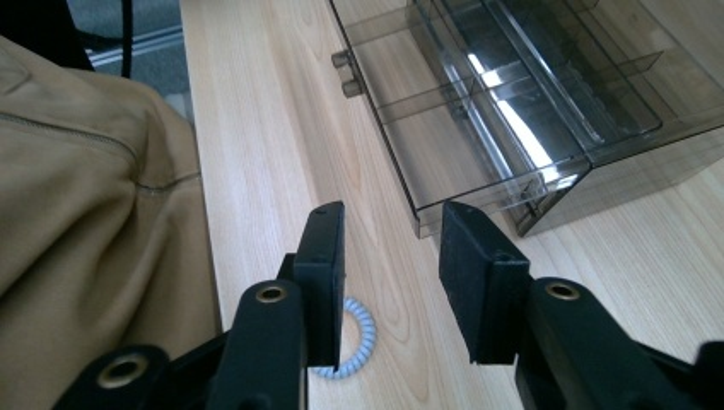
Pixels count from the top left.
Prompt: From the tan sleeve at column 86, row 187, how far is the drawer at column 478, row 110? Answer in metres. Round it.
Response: roughly 0.30m

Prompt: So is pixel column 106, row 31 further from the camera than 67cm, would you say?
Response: yes

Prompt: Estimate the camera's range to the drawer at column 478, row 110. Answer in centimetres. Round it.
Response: roughly 31cm

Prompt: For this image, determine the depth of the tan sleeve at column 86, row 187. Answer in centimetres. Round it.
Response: roughly 25cm

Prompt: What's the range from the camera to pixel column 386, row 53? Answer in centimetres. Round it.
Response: roughly 35cm

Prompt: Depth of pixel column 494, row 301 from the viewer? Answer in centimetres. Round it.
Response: roughly 7cm

